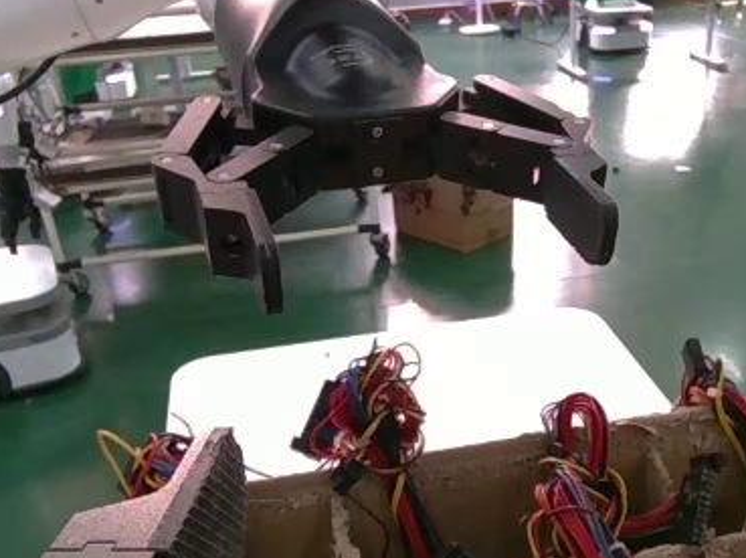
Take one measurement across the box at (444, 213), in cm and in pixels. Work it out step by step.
Physical size ≈ 47.7 cm
Endpoints: (394, 201), (510, 230)
Apparent size = √((510 − 394)² + (230 − 201)²) = 120 px
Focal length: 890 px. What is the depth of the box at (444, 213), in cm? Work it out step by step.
Distance from the camera = focal length × physical size / apparent size = 890 × 47.7 / 120 = 353.8 cm
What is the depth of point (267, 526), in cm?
48.9
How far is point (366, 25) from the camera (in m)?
0.338
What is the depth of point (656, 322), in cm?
289.2
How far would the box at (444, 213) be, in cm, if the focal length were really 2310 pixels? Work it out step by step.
Distance from the camera = focal length × physical size / apparent size = 2310 × 47.7 / 120 = 918.2 cm
